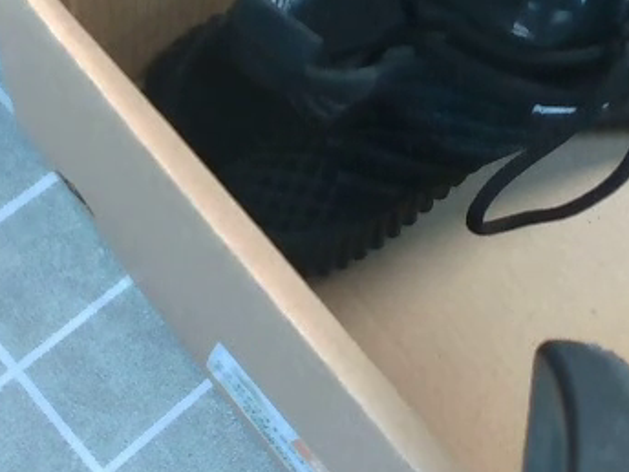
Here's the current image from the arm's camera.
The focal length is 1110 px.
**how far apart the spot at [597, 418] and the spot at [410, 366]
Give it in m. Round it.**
It's about 0.25 m.

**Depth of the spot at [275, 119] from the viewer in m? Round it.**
It's 0.30 m away.

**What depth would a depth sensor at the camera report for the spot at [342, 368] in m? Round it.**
The camera is 0.21 m from the spot at [342, 368].

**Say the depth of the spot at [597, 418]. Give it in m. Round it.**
That's 0.09 m.

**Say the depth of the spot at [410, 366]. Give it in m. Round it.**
Maybe 0.34 m.

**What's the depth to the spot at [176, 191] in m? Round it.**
0.22 m.

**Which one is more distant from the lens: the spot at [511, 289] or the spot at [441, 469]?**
The spot at [511, 289] is farther.

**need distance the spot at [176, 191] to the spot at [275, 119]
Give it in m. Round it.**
They're about 0.08 m apart.

